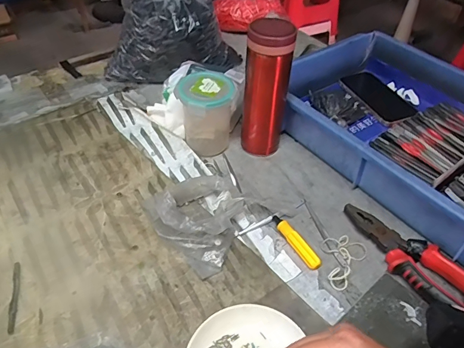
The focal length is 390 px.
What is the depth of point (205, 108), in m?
0.528
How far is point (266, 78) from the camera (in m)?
0.513
